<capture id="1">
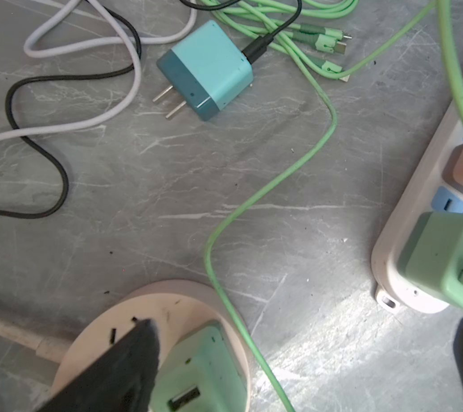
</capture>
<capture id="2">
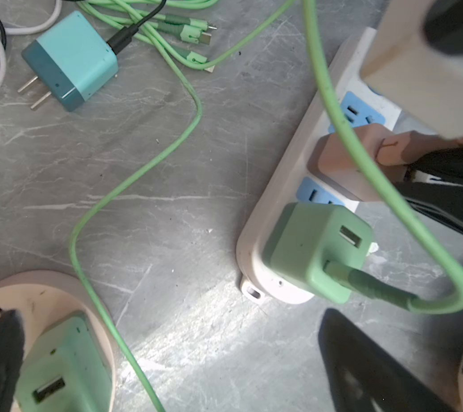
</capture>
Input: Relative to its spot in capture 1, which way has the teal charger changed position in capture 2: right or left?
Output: left
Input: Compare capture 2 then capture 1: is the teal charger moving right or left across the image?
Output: right
